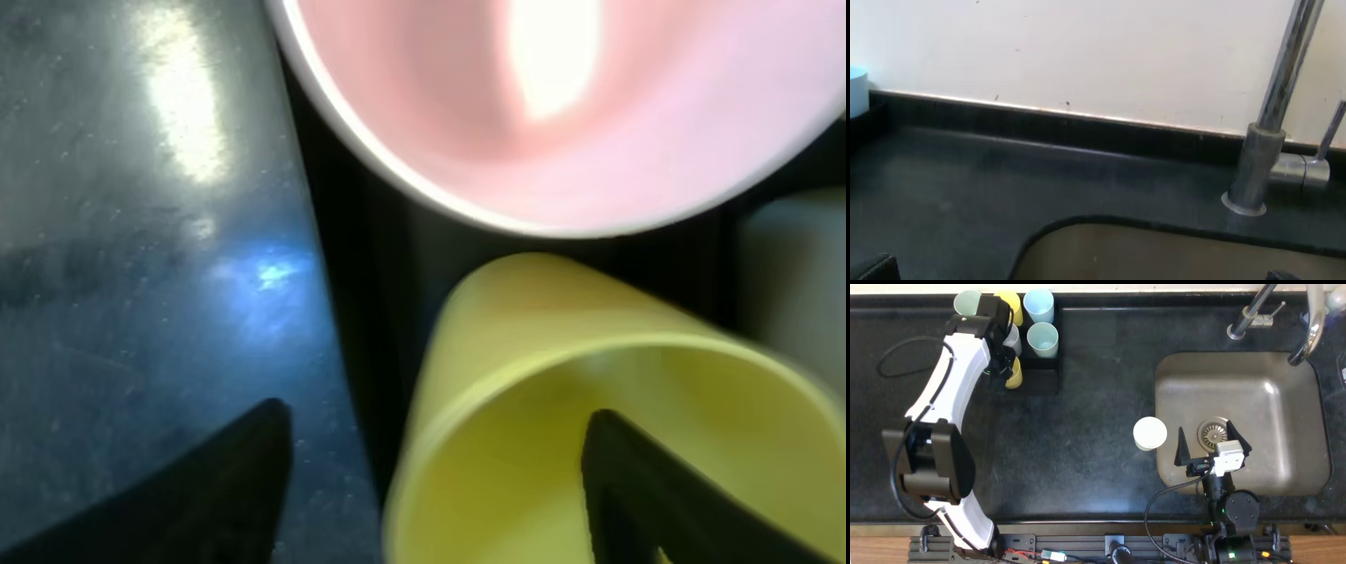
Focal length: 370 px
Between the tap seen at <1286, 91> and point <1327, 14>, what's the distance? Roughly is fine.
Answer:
141 mm.
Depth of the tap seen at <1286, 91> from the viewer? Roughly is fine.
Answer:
357 mm.
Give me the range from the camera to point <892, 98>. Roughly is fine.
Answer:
503 mm.
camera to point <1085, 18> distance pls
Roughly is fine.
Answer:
450 mm.
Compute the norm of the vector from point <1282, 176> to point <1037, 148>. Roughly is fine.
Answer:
293 mm.
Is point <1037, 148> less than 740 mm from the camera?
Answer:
Yes.
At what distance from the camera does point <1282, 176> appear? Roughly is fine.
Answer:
386 mm.
